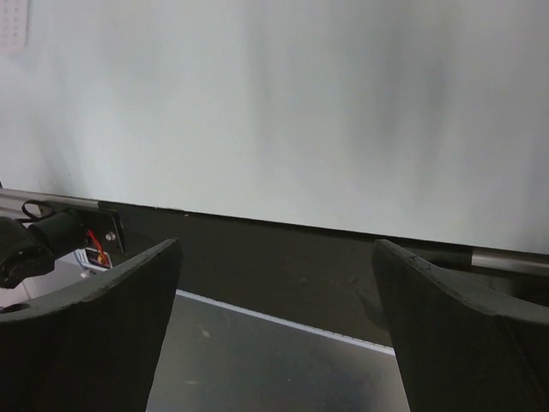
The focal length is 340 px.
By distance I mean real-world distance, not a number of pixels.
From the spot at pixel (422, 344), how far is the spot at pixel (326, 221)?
~23.2 cm
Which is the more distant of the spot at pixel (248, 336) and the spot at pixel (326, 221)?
Looks like the spot at pixel (248, 336).
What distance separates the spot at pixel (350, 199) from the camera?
It's about 31.1 cm away.
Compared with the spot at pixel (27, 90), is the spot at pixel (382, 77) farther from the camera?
No
